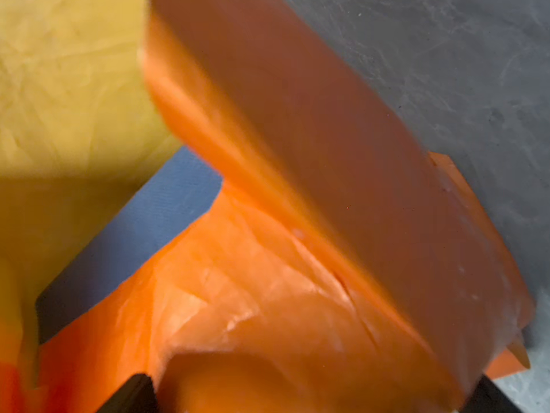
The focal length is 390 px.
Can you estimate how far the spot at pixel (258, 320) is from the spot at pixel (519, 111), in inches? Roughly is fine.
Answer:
~6in
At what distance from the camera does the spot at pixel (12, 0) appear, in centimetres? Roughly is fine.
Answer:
~9cm
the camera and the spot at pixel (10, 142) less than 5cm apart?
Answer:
nope
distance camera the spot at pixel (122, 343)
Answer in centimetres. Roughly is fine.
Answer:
~11cm
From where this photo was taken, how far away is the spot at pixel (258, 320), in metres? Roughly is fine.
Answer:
~0.08m
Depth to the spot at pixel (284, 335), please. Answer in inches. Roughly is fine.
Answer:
~3in
